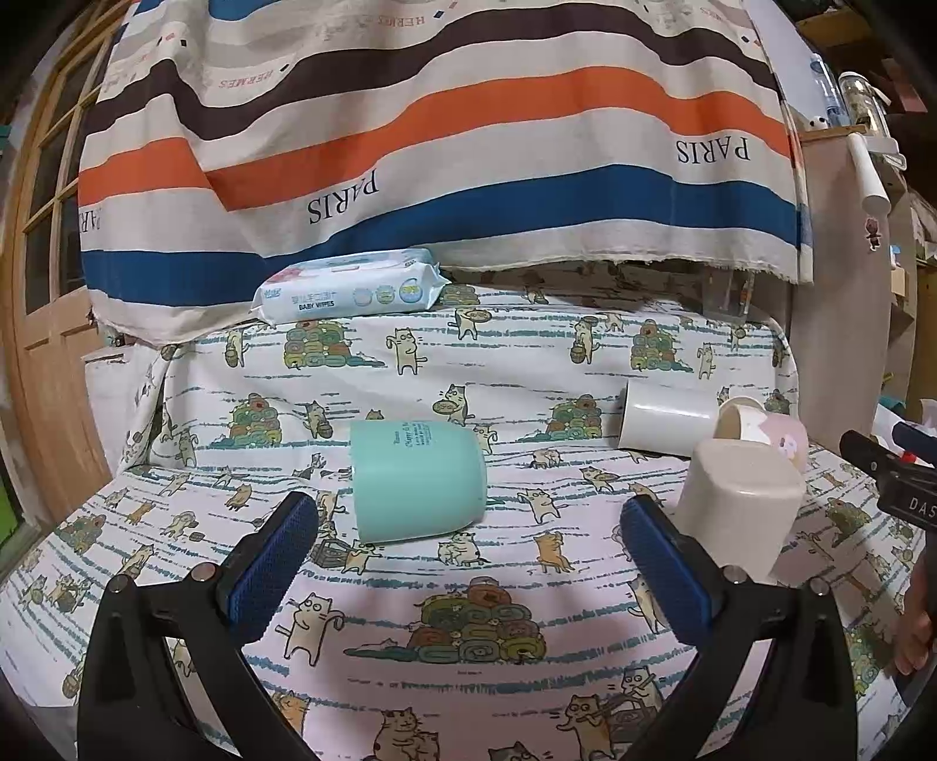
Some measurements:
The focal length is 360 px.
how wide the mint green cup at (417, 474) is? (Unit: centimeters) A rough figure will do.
About 9 centimeters across.

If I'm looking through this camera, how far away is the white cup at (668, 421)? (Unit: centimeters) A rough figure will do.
Maybe 34 centimeters.

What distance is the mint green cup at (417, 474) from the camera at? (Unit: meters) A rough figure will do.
I'd say 0.22 meters.

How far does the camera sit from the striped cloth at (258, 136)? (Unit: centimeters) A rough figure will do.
Close to 30 centimeters.

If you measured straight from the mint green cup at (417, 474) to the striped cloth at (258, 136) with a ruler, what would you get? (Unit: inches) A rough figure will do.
I'd say 17 inches.

